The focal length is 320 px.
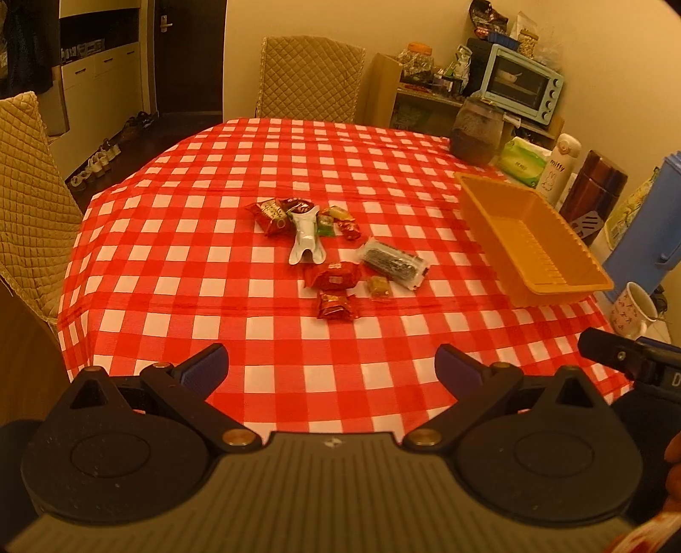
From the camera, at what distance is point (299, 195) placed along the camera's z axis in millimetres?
489

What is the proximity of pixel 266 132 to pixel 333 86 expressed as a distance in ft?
2.305

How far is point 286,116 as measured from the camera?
1247 mm

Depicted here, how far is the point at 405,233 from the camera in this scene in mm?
457

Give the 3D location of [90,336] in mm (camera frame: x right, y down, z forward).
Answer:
(-257, 73, 263)

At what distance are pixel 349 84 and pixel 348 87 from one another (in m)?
0.018

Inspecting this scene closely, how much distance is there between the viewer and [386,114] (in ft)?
3.855

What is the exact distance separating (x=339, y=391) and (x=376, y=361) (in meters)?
0.051

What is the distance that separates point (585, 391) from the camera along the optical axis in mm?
64

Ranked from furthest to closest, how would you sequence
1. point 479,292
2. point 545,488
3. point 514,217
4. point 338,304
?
point 514,217, point 479,292, point 338,304, point 545,488

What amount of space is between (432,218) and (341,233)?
168 mm

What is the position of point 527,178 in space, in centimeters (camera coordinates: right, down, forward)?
(51.8, -23.8, 69.8)

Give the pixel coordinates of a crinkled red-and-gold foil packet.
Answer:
[336,307]

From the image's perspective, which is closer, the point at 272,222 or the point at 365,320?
the point at 365,320

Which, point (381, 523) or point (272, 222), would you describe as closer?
point (381, 523)

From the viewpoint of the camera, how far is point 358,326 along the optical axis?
32.8 centimetres

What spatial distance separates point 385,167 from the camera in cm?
60.7

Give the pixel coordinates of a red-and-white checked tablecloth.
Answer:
[213,264]

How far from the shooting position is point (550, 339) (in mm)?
343

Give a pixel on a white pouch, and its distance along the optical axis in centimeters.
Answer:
[307, 237], 38.4 centimeters
